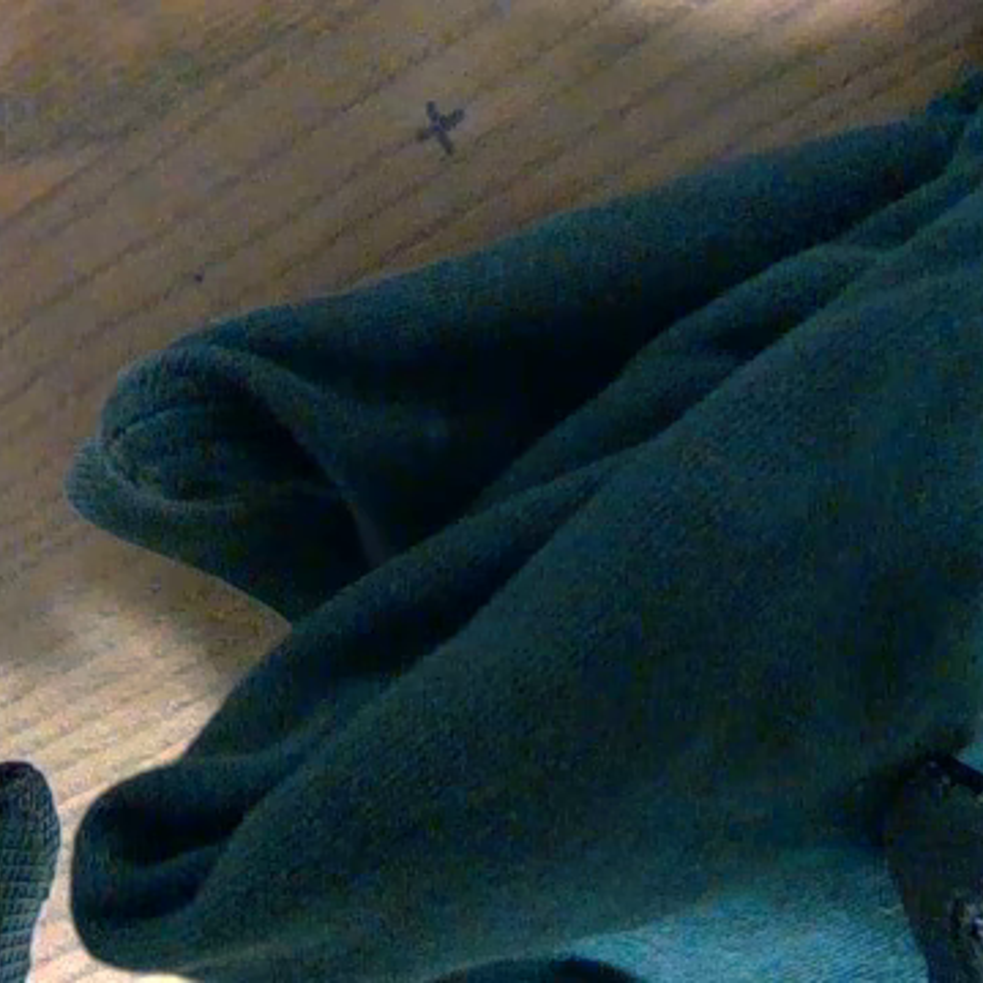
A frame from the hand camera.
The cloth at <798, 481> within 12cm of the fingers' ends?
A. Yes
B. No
A.
